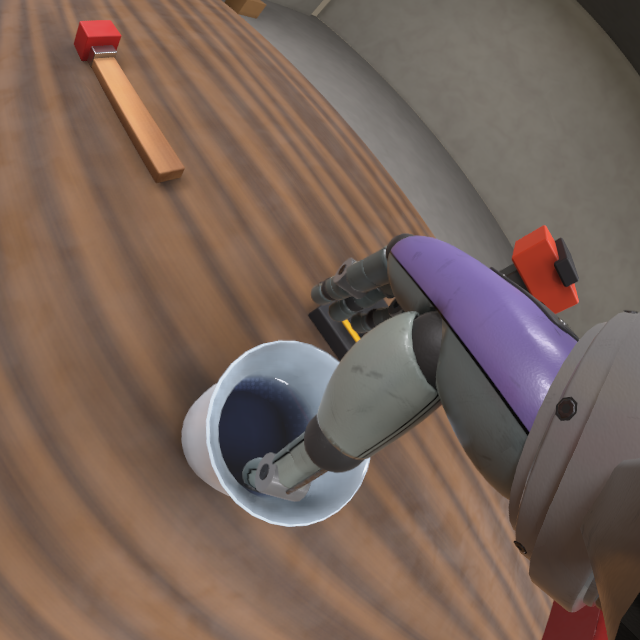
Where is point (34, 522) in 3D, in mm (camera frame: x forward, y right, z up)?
(112, -160, -113)

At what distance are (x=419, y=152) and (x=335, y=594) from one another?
4.149 m

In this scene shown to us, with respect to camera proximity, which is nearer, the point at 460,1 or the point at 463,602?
the point at 463,602

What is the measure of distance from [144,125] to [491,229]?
15.751 feet

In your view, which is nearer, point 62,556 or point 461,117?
point 62,556

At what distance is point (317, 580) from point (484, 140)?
557.8cm

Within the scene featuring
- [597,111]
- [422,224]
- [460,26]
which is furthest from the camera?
[460,26]

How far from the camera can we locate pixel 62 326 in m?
0.167

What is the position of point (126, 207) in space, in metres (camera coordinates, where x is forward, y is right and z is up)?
(0.225, -0.155, 0.090)

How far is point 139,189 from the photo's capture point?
0.237m

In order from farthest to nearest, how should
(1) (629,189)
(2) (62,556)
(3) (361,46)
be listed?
(3) (361,46), (1) (629,189), (2) (62,556)

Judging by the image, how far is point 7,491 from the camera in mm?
109

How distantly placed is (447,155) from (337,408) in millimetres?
5400

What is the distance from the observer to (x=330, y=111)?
1.713 feet

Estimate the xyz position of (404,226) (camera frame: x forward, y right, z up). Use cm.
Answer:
(49.2, 13.1, 14.5)

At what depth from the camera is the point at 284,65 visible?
0.509 m

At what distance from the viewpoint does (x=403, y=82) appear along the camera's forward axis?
440.6cm

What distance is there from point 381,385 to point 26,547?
0.694ft

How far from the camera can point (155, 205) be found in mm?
242

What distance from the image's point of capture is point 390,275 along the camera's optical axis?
0.371 ft

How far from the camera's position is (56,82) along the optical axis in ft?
0.680

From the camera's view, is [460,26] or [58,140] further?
[460,26]

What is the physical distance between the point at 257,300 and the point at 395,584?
290 mm
